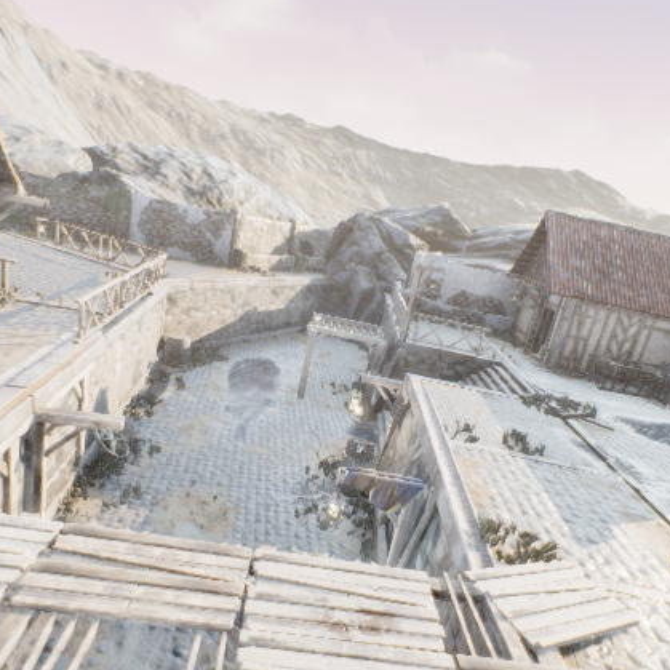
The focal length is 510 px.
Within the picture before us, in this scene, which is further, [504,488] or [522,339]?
[522,339]

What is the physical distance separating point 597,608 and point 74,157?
35432mm

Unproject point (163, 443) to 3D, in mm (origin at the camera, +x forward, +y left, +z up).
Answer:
(15093, 5073, -3282)

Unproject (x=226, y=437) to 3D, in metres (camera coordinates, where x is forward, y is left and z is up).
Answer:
(16.28, 3.48, -3.34)

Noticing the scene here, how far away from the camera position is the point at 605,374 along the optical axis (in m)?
19.7

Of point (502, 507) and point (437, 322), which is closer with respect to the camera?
point (502, 507)

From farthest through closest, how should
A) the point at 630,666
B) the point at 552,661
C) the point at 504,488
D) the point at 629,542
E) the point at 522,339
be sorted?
the point at 522,339, the point at 504,488, the point at 629,542, the point at 630,666, the point at 552,661

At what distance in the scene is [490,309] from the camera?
26.2m

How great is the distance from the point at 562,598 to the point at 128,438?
41.3 ft

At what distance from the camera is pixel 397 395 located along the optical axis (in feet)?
51.0

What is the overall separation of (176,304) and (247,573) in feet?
61.3

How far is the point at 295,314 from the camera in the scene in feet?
105

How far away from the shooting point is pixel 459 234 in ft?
141

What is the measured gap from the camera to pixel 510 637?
5.19m

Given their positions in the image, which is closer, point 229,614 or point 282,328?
point 229,614

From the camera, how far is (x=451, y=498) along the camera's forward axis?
8.22m

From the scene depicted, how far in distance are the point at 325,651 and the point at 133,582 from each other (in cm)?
201

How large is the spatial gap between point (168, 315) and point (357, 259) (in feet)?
52.4

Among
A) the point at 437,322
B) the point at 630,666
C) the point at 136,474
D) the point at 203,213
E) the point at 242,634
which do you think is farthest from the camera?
the point at 203,213

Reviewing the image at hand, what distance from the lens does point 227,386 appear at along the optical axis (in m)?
20.8

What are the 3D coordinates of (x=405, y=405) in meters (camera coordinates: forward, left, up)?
(14.80, -2.07, -2.11)

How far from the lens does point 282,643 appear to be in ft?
14.8

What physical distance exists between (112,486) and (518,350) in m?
17.5
